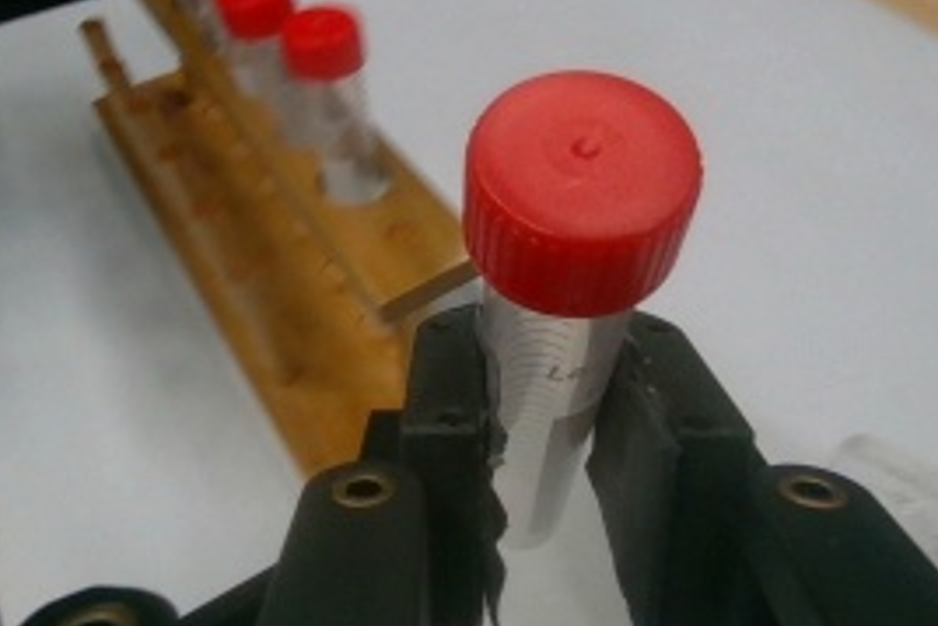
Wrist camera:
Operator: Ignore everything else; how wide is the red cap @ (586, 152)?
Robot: 1.6 cm
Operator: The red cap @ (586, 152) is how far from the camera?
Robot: 5.4 cm
